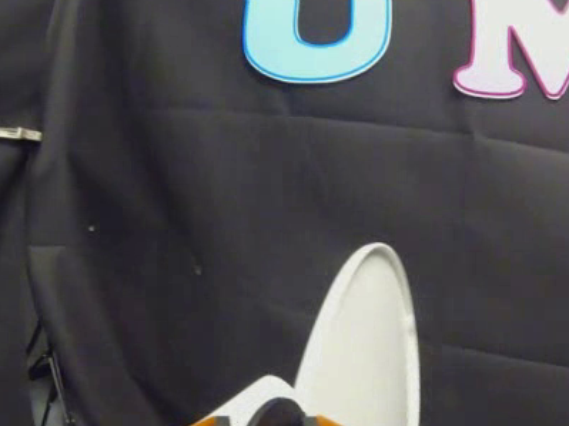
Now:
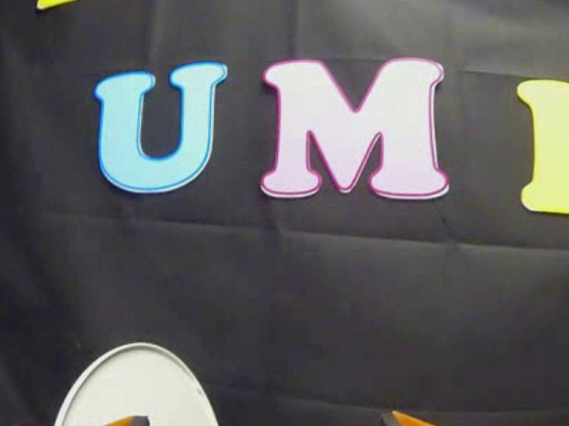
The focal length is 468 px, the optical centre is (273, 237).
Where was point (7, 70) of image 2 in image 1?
out of view
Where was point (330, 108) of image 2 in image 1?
[532, 7]
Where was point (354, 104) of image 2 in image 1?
[558, 6]
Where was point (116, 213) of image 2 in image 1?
[264, 108]
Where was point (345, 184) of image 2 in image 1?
[553, 90]
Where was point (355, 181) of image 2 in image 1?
[565, 88]
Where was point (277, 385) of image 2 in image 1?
[448, 330]
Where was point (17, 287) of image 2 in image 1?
[126, 197]
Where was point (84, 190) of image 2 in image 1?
[224, 82]
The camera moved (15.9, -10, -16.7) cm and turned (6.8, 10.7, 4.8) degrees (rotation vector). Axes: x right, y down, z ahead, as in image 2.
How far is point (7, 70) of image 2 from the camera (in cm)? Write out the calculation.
Match in image 1: out of view, so can't triangulate
Depth by eye ≈ 112.1 cm
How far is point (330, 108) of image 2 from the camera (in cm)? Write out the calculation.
Match in image 1: (532, 7)
Lens distortion: too large to triangulate
Depth by eye ≈ 89.3 cm
